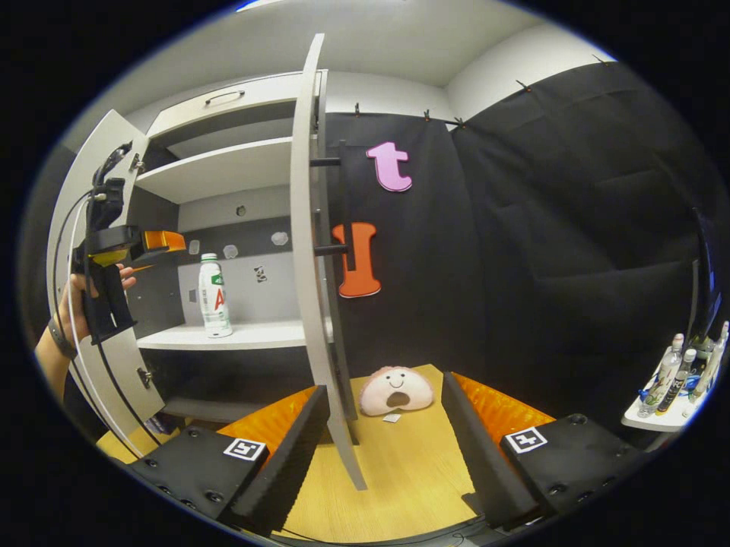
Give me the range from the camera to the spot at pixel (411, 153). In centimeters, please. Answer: 93.8 cm
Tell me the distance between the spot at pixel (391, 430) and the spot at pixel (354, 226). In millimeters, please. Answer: 807 mm
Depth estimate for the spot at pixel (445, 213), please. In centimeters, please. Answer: 95.1 cm
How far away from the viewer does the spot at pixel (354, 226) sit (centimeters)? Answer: 87.8 cm
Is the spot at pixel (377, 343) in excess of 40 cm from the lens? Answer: yes
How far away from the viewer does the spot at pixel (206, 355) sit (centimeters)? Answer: 63.8 cm
